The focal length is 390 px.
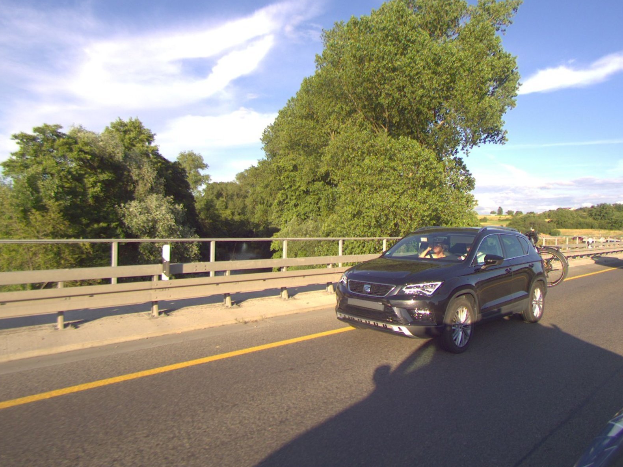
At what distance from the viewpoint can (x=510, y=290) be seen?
5820mm

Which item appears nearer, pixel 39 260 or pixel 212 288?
pixel 212 288

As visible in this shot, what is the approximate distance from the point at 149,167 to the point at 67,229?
1330 cm

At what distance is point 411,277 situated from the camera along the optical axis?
4967 mm

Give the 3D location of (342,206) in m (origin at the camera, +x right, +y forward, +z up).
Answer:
(3.39, 42.39, 2.80)

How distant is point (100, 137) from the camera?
40.8m

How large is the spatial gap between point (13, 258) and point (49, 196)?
5739 mm

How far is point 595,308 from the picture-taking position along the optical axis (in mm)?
7736

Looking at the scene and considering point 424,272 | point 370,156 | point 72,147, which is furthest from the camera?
point 72,147

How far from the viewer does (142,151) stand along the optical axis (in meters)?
50.6

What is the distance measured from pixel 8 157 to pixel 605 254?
161 feet

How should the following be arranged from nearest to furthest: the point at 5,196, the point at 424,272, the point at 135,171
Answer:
the point at 424,272, the point at 5,196, the point at 135,171

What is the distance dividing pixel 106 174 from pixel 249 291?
39.9 m

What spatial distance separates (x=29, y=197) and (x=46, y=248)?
441cm

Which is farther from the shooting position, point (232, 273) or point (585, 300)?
point (585, 300)

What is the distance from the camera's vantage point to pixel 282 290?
8255 mm

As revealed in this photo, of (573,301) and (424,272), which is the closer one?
(424,272)

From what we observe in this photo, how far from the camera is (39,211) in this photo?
111ft

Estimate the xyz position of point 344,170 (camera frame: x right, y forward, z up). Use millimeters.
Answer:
(2873, 33208, 5141)

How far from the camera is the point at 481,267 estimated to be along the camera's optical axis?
5.29 meters

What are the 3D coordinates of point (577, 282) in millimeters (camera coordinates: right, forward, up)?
(7949, 11761, -1399)

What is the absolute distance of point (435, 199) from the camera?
25.6 meters

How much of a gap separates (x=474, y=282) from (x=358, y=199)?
28.7m
